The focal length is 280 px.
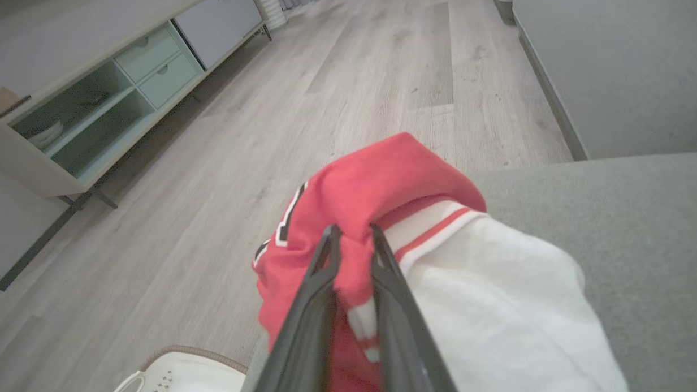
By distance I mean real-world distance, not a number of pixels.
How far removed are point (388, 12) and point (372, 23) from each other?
0.571 ft

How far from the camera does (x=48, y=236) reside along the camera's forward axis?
130.7 centimetres

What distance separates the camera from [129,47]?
1390 millimetres

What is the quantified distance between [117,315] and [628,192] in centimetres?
116.9

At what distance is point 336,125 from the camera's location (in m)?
1.150

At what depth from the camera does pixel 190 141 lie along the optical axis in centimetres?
153.4

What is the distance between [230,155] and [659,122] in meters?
1.329

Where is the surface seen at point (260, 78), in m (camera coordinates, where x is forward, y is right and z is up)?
(1.869, -0.578, 0.773)

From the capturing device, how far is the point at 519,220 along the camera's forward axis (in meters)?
0.220

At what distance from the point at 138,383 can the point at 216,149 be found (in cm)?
105.5

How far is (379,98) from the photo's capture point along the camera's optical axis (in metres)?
1.186

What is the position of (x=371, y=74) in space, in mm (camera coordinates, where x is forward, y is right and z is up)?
(1373, 114, 589)

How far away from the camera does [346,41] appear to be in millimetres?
1834

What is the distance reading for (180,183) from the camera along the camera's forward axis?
1.245 metres

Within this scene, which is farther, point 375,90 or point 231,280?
point 375,90

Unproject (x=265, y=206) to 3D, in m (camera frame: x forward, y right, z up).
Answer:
(0.939, -0.278, -0.037)

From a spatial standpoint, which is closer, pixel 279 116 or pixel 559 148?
pixel 559 148

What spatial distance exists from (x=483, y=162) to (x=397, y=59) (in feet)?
2.863

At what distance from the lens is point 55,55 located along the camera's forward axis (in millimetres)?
1378

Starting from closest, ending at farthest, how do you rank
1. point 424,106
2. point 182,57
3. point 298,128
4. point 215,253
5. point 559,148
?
point 559,148 → point 215,253 → point 424,106 → point 298,128 → point 182,57

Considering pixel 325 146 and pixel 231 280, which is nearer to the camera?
pixel 231 280

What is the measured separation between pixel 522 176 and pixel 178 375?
2.242 feet

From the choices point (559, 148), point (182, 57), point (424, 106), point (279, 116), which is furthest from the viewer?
point (182, 57)
